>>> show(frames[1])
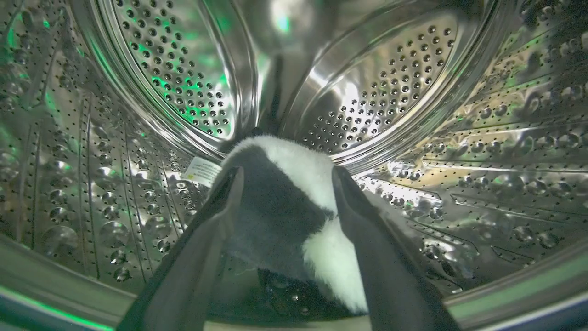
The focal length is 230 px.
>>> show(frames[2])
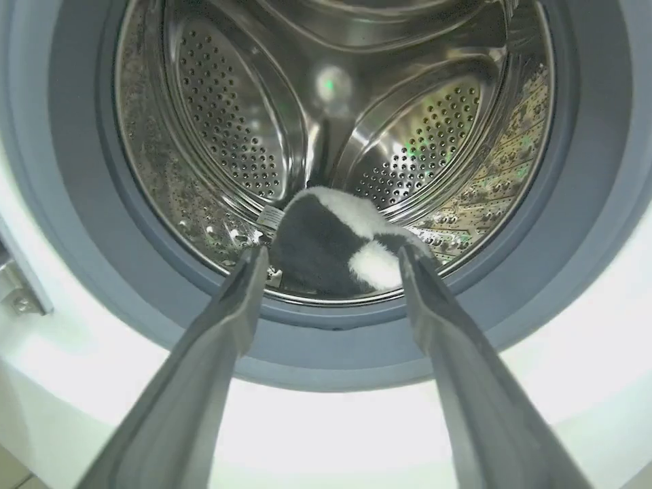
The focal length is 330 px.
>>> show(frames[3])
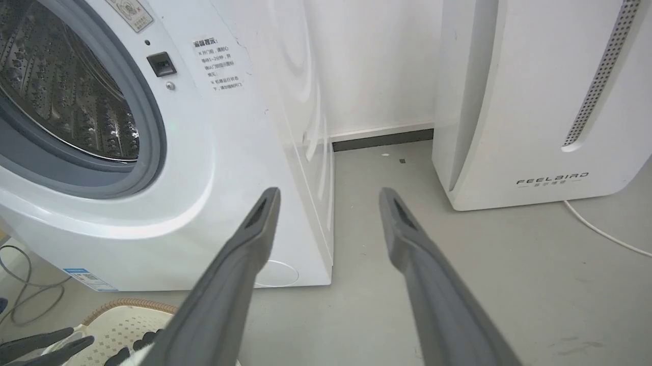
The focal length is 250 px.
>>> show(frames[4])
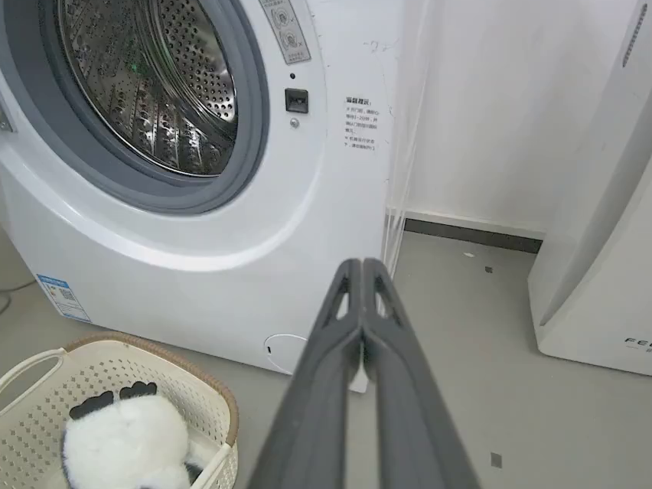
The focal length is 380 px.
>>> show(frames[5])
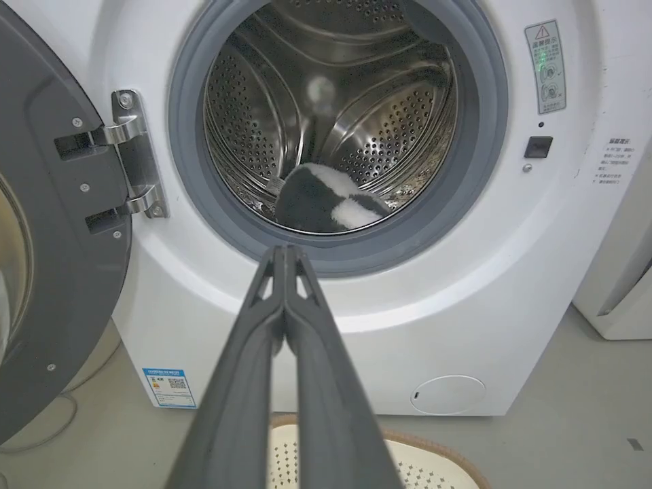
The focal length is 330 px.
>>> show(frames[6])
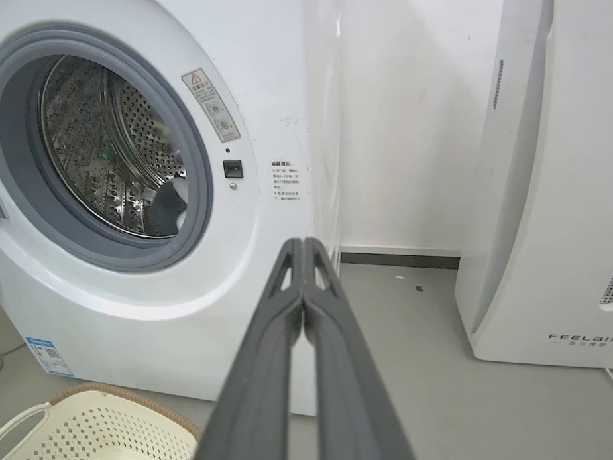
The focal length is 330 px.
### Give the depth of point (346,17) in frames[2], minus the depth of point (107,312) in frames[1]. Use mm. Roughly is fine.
313 mm

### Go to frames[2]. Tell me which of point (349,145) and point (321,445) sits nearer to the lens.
point (321,445)

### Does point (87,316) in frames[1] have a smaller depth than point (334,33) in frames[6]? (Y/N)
Y

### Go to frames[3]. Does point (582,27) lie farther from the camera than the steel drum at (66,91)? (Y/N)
N

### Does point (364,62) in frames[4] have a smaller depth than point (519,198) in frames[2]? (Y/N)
N

